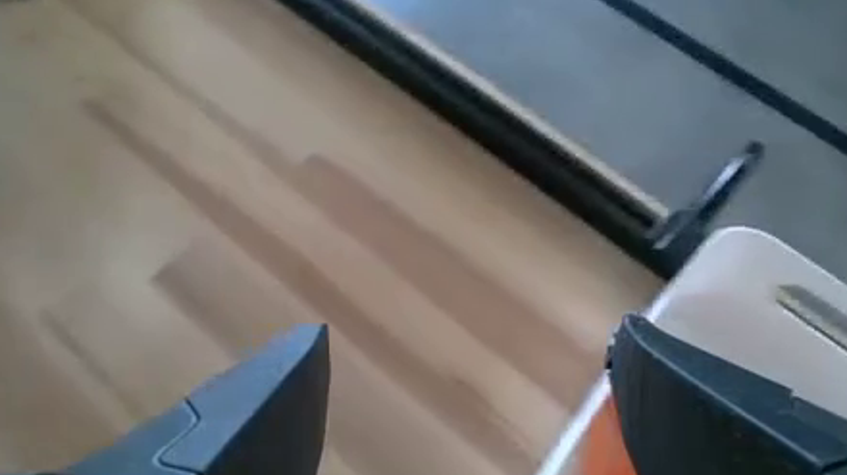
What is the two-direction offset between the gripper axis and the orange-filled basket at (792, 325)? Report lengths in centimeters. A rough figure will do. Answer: 16 cm to the right, 8 cm down
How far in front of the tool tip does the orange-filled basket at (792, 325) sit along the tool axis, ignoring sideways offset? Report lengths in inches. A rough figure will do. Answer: about 6 in
